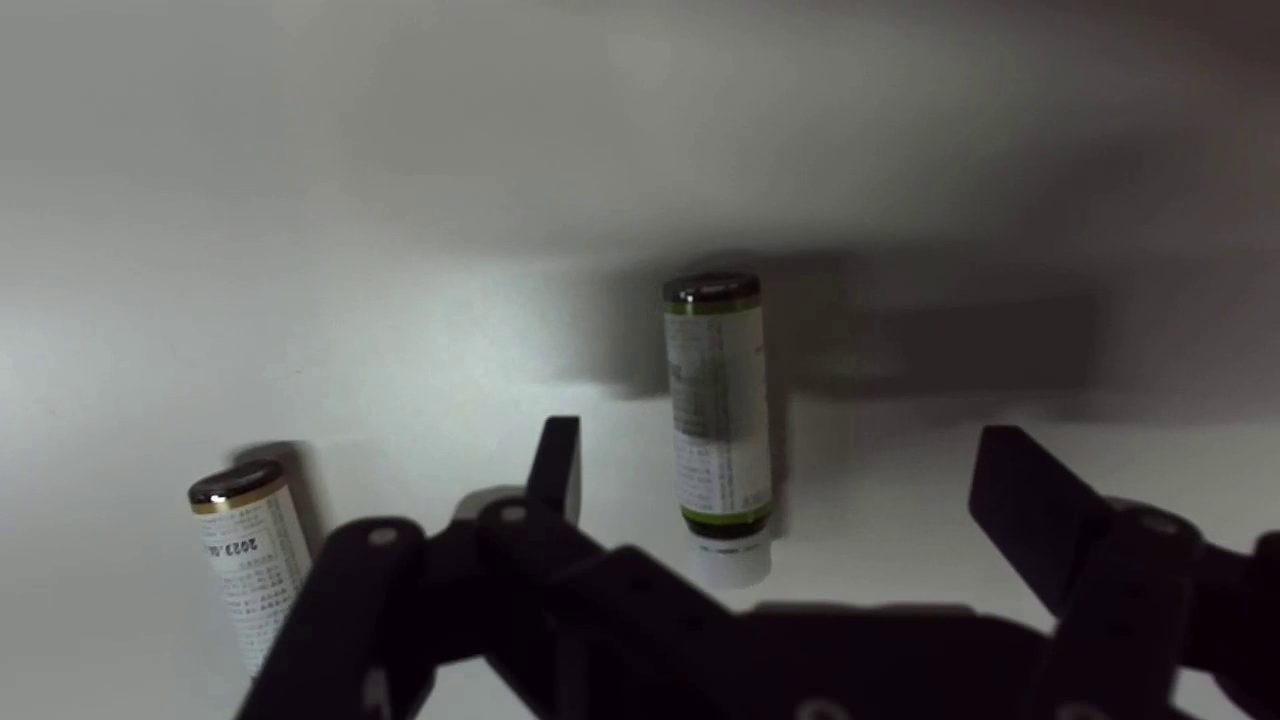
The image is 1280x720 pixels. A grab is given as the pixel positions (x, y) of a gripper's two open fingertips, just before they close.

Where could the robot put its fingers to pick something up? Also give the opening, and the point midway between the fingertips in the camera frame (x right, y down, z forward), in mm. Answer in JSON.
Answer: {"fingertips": [[635, 433], [807, 423]], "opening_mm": 45, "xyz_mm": [20, 17, 193]}

